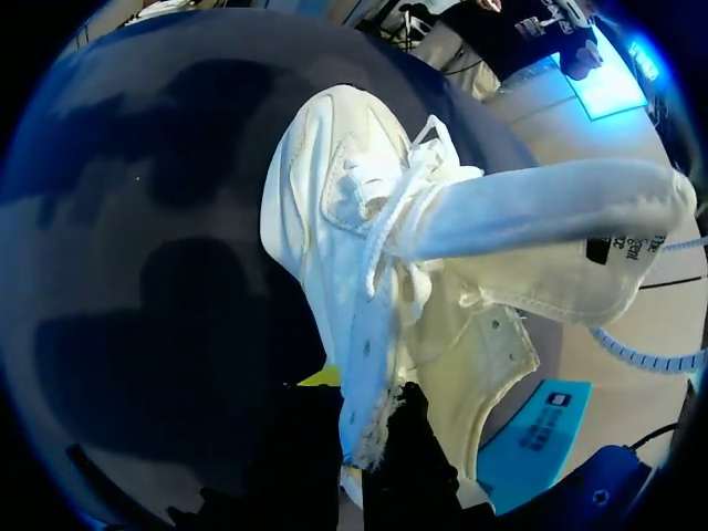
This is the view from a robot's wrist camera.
How far is the point at <189, 396> located from the point at <257, 395>? Measure in millimetres. Roughly is fine.
=> About 45 mm apart.
How far away does the point at <205, 125> sit from the point where this was shot? Measure in millimetres. Roughly is fine.
=> 120 mm, roughly.
Tell me the distance from the viewpoint to the point at <469, 135>. Measure in millimetres. Roughly is fine.
=> I'd estimate 282 mm.
Kindly provide the distance between the point at <260, 85> and the point at <205, 125>. Measure in millimetres. Roughly is fine.
=> approx 63 mm
Is the point at <189, 396> or is the point at <260, 85> the farther one from the camera?
=> The point at <260, 85> is deeper.
What distance separates the point at <257, 395> from the camera? Measure in millimetres. Roughly is fine.
=> About 122 mm from the camera.
What distance separates the point at <261, 104> from the camera? Measure in millimetres. Roughly is fine.
=> Maybe 141 mm.
What's the distance to the point at <217, 186> from the camera position? Measure in millimetres. Roughly is fine.
=> That's 124 mm.
